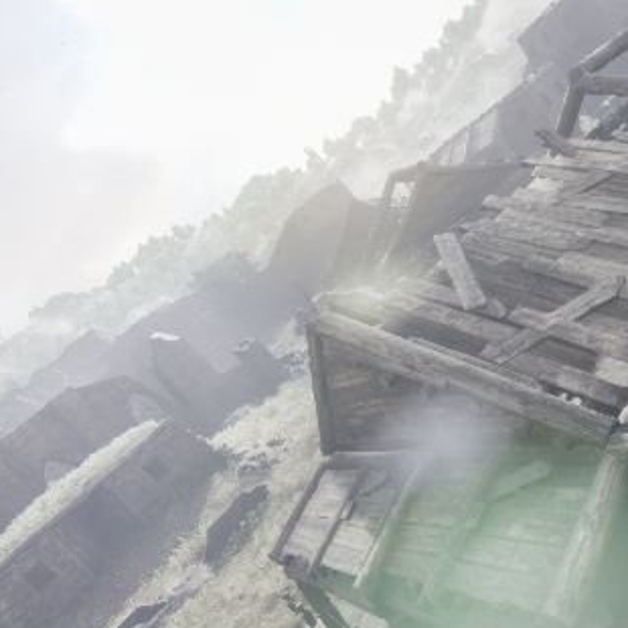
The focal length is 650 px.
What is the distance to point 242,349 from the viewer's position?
40591 mm

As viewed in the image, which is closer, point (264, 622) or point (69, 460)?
point (264, 622)

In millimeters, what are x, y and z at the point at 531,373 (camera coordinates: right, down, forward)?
(3135, 865, 8887)

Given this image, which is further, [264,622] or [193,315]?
[193,315]

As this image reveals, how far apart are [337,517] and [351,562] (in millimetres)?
1521

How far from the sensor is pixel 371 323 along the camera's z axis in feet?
39.3

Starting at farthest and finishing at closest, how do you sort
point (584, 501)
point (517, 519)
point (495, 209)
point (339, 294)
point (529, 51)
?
1. point (529, 51)
2. point (339, 294)
3. point (495, 209)
4. point (517, 519)
5. point (584, 501)

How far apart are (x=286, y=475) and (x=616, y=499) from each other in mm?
17184

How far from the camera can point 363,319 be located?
1182 centimetres

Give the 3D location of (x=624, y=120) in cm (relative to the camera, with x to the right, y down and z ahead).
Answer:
(972, -599, 1945)

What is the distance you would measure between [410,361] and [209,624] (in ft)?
42.0

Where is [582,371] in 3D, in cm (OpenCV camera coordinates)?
(375, 81, 857)

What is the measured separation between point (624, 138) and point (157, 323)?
5238 centimetres

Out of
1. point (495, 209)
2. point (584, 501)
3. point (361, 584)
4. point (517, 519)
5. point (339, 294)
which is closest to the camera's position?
point (584, 501)

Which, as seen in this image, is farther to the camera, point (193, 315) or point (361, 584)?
point (193, 315)

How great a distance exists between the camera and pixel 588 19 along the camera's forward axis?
45966 millimetres

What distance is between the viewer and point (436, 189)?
2551cm

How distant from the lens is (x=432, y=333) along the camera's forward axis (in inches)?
403

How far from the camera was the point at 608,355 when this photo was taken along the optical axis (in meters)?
8.64

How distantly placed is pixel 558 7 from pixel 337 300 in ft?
98.1

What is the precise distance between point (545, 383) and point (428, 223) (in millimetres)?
17529

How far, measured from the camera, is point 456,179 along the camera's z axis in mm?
25612

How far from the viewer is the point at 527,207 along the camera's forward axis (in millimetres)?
11963
